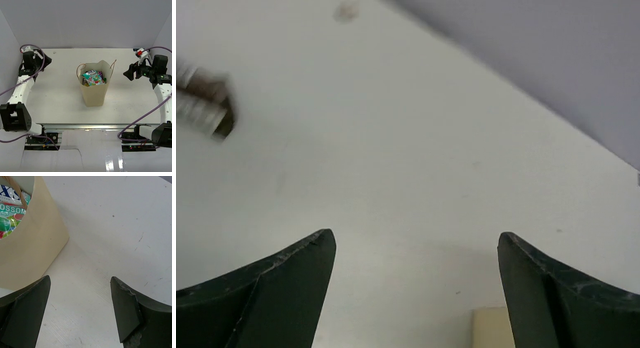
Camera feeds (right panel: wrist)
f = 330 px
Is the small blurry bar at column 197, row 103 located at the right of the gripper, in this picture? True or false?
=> False
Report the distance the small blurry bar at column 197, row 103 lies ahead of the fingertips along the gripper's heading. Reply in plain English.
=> 17.6 cm or so.
